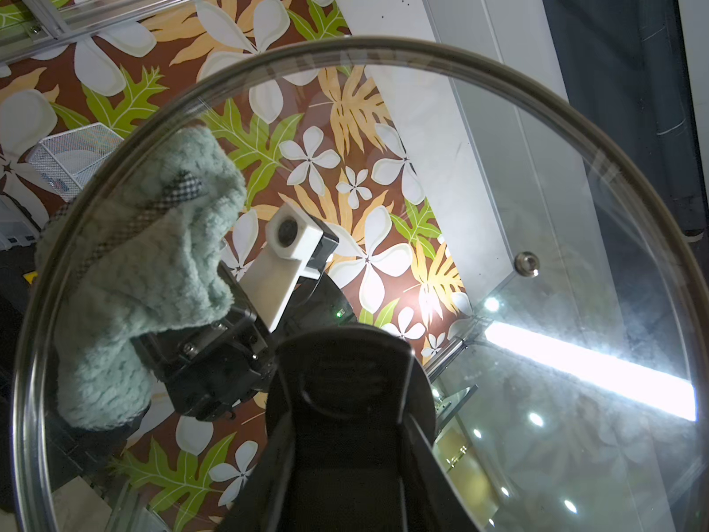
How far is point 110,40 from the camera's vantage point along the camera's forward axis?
1.831ft

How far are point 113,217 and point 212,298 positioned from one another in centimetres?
6.0

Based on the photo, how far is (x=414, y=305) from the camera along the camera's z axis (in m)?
0.86

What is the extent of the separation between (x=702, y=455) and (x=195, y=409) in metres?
0.26

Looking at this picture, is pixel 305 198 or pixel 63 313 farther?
pixel 305 198

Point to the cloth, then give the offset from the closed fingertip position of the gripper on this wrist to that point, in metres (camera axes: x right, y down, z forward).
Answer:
(144, 276), offset (-0.089, -0.045, 0.031)

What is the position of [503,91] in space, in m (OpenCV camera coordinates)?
(0.069, -0.076, 0.138)

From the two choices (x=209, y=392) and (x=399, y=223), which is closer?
(x=209, y=392)

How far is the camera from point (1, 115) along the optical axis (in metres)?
0.51

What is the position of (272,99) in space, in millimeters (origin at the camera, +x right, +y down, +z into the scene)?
(-187, -354, 670)

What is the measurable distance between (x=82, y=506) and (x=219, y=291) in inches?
26.29

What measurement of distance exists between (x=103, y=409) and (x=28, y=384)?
0.104 ft

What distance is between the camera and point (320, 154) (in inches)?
28.28

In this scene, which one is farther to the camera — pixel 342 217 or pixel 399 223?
pixel 399 223

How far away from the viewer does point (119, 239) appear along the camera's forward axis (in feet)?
0.44

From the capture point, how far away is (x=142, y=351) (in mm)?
154

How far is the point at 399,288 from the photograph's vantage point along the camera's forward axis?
833 millimetres

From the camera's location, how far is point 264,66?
5.34 inches
